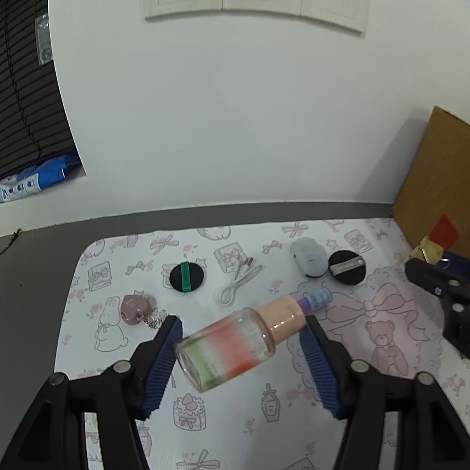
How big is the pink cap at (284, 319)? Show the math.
Real size: about 1.8 cm
Edge pixels: (273, 300), (293, 334)
Size in pixels = sqrt((293 - 273)^2 + (334 - 300)^2) = 39 px
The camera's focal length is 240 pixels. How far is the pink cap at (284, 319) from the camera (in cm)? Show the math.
Distance = focal length * real size / size in pixels = 240 * 1.8 / 39 = 11.1 cm
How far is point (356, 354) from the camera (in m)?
0.230
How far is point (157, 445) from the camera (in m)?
0.168
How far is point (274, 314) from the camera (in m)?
0.103
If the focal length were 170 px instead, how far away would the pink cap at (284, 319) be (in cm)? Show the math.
Distance = focal length * real size / size in pixels = 170 * 1.8 / 39 = 7.8 cm
